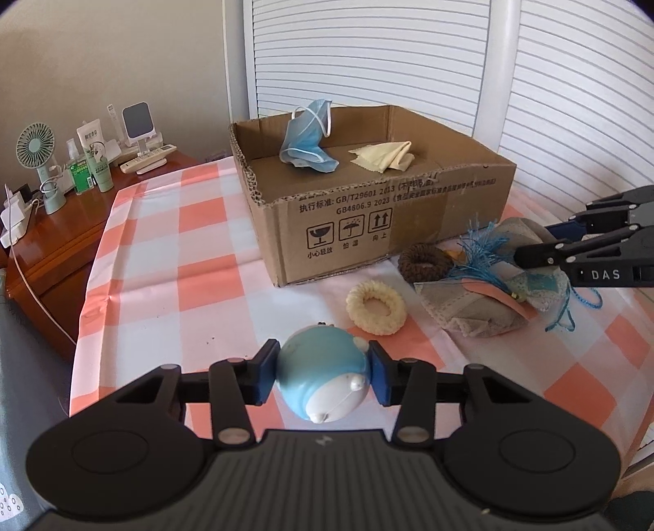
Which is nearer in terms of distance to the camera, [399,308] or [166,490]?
[166,490]

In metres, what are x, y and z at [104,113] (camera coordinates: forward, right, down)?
(0.562, -0.579, -0.423)

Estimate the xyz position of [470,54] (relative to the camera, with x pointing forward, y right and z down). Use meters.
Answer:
(0.349, 0.231, -0.349)

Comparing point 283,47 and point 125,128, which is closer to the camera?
point 125,128

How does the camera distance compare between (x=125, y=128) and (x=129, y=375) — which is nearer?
(x=129, y=375)

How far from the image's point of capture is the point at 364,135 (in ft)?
1.341

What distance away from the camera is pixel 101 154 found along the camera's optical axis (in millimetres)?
436

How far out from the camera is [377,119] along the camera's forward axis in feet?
1.308

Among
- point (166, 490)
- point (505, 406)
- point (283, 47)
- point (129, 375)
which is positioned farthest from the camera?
point (283, 47)

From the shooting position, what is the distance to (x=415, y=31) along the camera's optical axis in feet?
1.293

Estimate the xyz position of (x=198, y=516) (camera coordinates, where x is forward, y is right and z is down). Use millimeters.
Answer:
(35, -21, 40)

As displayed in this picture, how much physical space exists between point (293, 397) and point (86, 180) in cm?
65.4

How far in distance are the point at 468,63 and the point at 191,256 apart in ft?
1.591

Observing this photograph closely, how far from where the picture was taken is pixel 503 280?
203 millimetres

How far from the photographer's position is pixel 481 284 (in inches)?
7.70

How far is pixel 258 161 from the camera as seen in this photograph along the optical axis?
370mm

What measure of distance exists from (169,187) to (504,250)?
1.251 ft

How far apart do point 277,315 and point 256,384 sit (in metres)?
0.113

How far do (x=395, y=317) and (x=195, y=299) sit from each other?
0.145 m

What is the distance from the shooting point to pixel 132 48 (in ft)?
1.686

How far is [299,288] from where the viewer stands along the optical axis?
0.740 ft

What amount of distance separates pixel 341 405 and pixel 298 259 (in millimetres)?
115

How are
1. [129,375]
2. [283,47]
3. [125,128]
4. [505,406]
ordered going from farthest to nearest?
[283,47]
[125,128]
[129,375]
[505,406]
